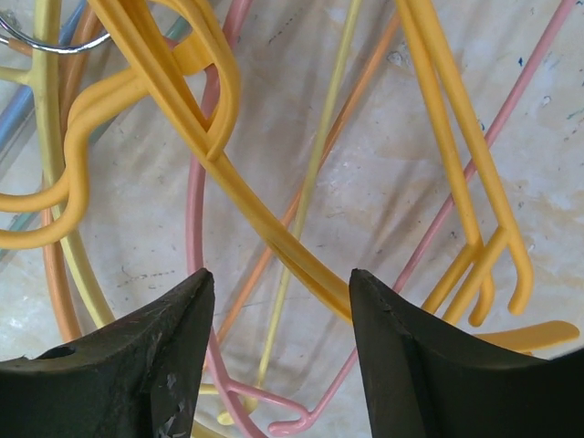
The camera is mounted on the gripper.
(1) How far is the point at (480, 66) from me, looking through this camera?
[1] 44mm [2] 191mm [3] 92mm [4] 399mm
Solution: 2
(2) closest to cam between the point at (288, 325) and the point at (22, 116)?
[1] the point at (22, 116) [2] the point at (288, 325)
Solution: 1
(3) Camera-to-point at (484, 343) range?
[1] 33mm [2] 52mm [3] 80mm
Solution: 3
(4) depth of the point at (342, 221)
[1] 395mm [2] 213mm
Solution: 2
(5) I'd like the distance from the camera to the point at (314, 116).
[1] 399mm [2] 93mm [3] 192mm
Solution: 3
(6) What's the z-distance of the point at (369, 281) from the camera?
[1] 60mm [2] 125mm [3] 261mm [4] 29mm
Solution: 2
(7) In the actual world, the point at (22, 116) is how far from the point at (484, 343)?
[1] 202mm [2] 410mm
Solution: 1
